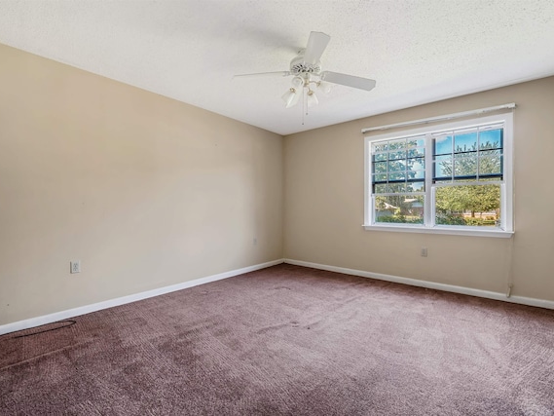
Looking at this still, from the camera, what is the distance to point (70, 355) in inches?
80.7

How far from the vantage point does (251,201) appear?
15.3ft

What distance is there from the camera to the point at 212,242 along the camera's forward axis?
4.05 m

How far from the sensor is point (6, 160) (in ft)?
7.93

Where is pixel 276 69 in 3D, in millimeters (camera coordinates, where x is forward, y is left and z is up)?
(2750, 7, 1401)

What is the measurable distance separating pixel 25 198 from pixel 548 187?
204 inches

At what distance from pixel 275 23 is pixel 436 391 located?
2713 mm

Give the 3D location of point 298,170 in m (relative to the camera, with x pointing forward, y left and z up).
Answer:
(5.07, -0.41, 0.69)

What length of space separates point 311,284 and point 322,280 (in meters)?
0.32

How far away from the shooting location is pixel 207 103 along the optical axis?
3.71 metres

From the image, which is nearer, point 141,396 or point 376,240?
point 141,396

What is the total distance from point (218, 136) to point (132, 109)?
1224 mm

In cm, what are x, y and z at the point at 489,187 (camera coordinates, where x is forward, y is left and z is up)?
(326, -259, 25)

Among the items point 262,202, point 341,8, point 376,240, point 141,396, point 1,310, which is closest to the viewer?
point 141,396

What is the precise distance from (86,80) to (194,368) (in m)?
2.97

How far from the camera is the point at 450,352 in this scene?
6.71 ft

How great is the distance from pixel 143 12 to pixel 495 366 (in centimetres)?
352

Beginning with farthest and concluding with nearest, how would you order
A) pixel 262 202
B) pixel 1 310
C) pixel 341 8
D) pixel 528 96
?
pixel 262 202 > pixel 528 96 > pixel 1 310 > pixel 341 8

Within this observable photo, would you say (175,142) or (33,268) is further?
(175,142)

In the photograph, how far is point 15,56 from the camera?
8.08 ft

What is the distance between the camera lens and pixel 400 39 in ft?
7.33

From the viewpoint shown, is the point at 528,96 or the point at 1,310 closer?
the point at 1,310

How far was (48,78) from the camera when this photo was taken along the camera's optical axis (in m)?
2.63
